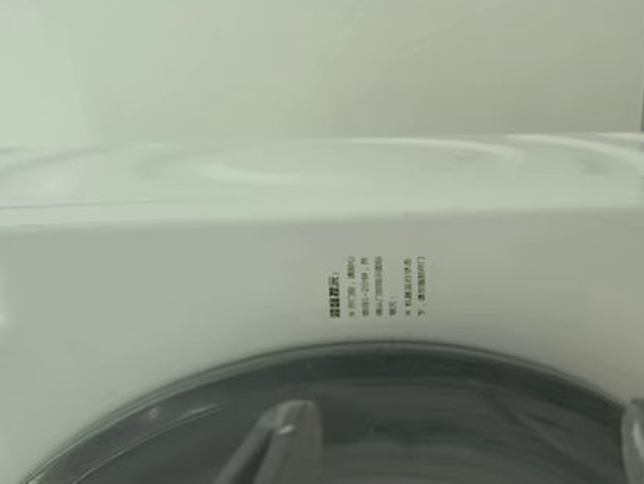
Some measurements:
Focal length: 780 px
does point (x=254, y=267) exceed 49cm in distance from the camera No.
distance camera point (x=65, y=51)
Roughly is fine. Approximately 100cm.
What's the range from the camera to point (x=518, y=174)? Roughly is fine. Approximately 50cm.
Work out how far point (x=559, y=470) is from the camera's viewpoint. Roughly is fine. Approximately 38cm.
Can you tell if point (x=232, y=330) is more than 80cm away from the camera? No.
Give the depth of point (x=82, y=399) relative to the camera. Roughly is fine. Approximately 40cm.
